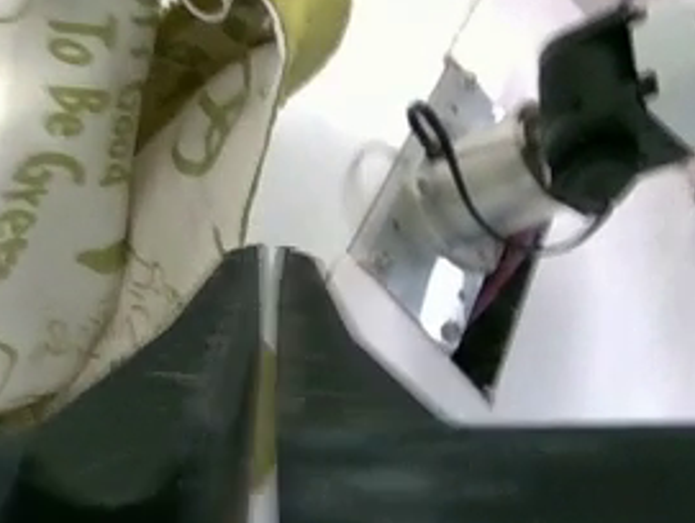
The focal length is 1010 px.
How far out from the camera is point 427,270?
0.59 metres

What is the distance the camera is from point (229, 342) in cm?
10.6

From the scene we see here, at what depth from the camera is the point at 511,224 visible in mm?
596

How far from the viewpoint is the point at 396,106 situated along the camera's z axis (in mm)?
632

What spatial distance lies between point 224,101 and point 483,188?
39.2 cm

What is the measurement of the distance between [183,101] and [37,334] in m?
0.07

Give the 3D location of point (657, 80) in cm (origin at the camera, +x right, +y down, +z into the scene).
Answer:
(15.3, -9.0, 49.5)

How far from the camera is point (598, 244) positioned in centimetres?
74.0

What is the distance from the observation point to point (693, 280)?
825 millimetres

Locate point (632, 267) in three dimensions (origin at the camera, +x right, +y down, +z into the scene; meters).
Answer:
(0.213, 0.004, 0.764)

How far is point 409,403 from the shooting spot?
92mm

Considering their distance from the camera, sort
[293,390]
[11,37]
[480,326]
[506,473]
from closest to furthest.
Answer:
[506,473], [293,390], [11,37], [480,326]

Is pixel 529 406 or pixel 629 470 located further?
pixel 529 406

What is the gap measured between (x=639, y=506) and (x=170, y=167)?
7.55 inches

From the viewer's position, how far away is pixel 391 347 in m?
0.55

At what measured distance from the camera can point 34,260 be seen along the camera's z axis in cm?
22.0

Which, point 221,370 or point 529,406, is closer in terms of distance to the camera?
point 221,370

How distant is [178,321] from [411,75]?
56.0 cm

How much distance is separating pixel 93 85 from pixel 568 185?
376 millimetres

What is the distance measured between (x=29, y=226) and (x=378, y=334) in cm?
35.0

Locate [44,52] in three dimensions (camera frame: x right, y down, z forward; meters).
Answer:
(-0.061, -0.042, 0.197)

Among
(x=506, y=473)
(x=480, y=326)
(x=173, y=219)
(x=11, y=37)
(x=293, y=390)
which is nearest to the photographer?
(x=506, y=473)

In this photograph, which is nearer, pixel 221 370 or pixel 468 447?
pixel 468 447
